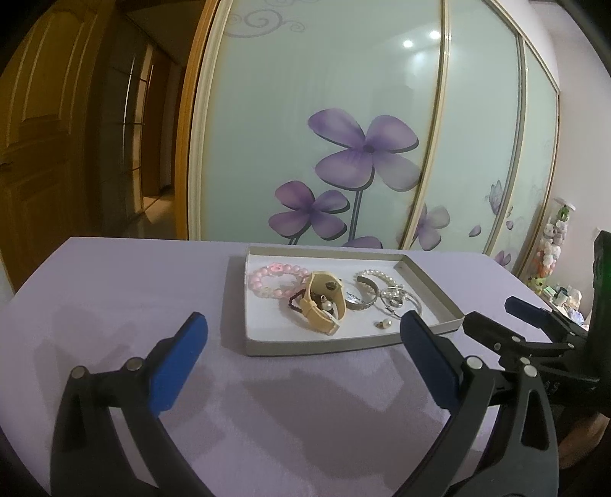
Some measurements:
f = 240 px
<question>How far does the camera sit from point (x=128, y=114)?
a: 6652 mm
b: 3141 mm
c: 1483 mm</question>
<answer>c</answer>
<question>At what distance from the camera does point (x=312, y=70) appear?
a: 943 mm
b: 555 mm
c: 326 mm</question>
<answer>b</answer>
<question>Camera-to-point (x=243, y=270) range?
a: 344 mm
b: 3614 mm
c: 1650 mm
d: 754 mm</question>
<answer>a</answer>
